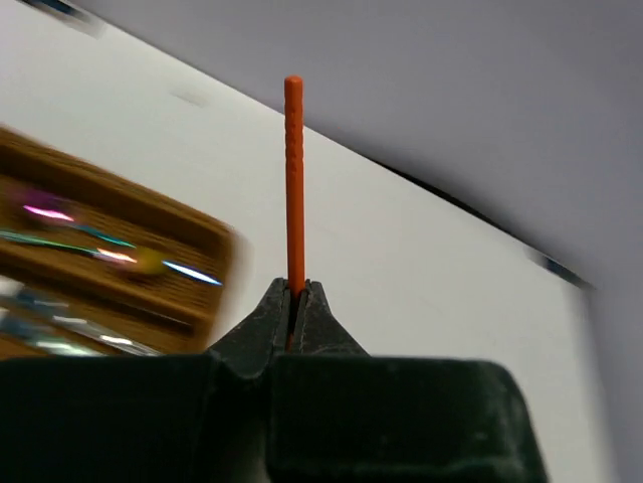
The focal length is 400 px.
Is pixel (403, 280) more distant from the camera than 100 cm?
No.
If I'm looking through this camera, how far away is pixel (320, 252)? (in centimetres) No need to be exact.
56 cm.
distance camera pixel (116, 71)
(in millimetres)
498 mm.
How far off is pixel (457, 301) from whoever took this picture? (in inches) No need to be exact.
26 in.
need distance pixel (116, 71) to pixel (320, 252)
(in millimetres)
355 mm.
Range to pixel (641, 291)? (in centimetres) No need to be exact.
74 cm.
